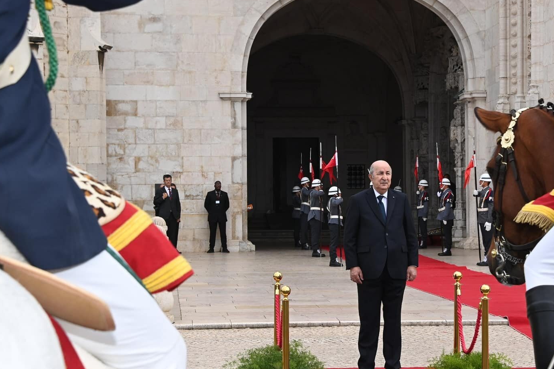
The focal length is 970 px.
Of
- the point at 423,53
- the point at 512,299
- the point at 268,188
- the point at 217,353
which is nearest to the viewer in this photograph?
the point at 217,353

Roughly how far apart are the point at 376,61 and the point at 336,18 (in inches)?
235

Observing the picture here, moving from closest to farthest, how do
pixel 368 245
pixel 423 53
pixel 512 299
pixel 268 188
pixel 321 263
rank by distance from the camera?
pixel 368 245, pixel 512 299, pixel 321 263, pixel 423 53, pixel 268 188

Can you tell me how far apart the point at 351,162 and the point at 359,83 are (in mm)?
3087

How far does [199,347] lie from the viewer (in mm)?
9019

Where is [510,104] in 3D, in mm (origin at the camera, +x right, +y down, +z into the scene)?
(5009, -1726, 20759)

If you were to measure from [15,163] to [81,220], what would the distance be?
0.16 m

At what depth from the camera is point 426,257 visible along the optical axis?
2080 cm

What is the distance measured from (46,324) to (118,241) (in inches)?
17.0

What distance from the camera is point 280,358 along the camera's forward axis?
656 cm

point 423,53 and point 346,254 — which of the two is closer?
point 346,254

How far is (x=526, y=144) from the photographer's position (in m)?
3.92

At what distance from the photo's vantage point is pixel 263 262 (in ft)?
64.3

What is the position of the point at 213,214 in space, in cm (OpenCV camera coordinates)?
(-140, 66, 2167)

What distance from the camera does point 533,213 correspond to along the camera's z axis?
353 centimetres

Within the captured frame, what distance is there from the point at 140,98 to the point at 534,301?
19190mm

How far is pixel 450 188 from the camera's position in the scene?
2395 cm

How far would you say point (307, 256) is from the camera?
22307 mm

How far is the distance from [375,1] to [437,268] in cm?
1382

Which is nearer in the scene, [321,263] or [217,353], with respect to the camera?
[217,353]

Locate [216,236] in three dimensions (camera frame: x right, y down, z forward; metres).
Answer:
(-1.45, 1.25, 23.42)

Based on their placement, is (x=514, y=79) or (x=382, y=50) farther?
(x=382, y=50)

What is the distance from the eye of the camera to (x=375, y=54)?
105ft
